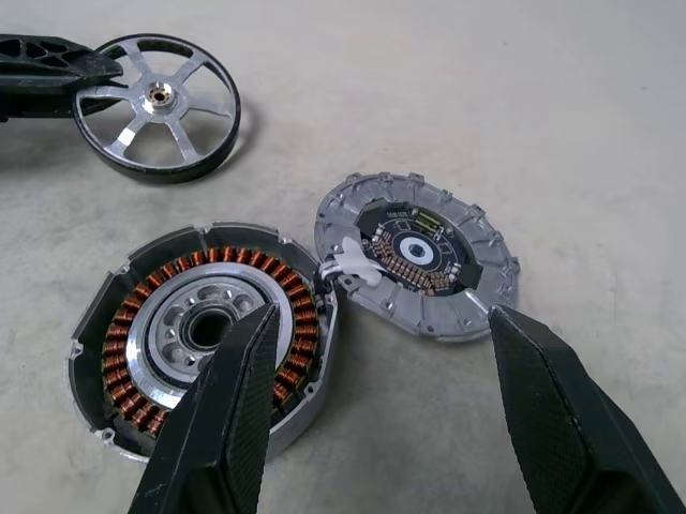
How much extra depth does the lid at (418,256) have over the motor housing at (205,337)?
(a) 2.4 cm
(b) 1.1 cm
(a) 2.4 cm
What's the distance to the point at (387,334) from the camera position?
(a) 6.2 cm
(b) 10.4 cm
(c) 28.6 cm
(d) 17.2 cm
(d) 17.2 cm
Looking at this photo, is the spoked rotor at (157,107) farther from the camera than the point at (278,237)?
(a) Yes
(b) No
(a) Yes
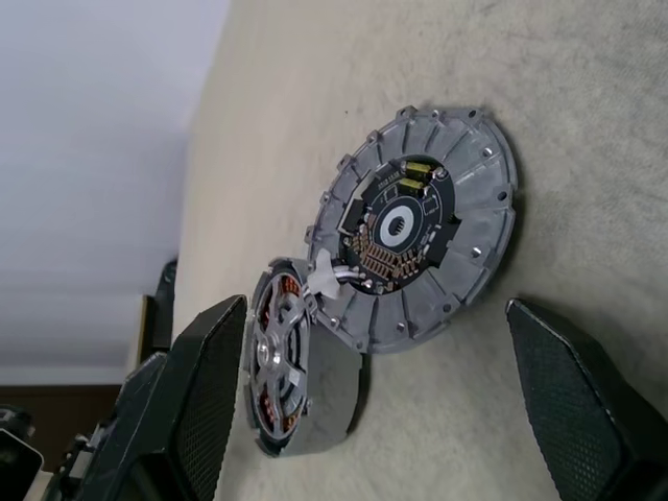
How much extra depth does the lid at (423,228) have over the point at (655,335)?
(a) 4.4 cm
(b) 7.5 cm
(a) 4.4 cm
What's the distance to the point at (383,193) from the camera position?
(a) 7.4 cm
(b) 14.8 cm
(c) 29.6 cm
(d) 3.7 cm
(b) 14.8 cm
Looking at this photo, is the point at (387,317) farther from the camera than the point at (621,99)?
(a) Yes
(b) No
(a) Yes
